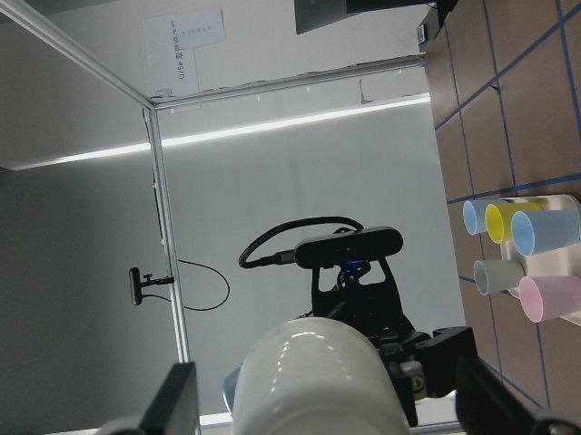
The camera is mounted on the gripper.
the surface at [442, 362] observed depth: 228 millimeters
distance camera to the surface at [438, 47]: 1197 millimeters
sensor-to-surface at [319, 370] distance: 144 millimeters
real distance the surface at [438, 47] to the surface at [442, 362]: 1166 millimeters
the surface at [338, 181] camera range: 2303 millimeters
